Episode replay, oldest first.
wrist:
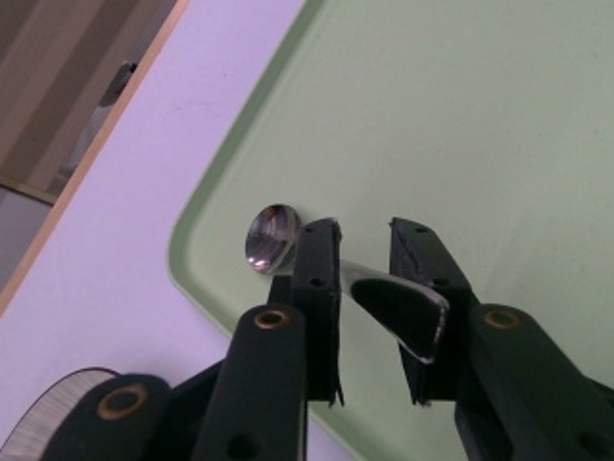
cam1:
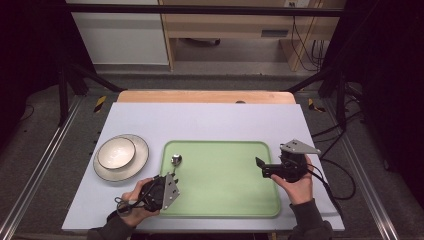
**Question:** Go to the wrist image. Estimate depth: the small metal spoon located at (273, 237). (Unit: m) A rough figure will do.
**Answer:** 0.21 m.

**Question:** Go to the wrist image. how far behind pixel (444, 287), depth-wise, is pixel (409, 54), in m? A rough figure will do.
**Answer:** 0.13 m.

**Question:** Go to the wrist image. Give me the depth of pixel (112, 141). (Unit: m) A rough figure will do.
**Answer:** 0.39 m.

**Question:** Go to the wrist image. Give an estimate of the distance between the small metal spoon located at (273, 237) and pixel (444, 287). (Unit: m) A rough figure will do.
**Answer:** 0.14 m.

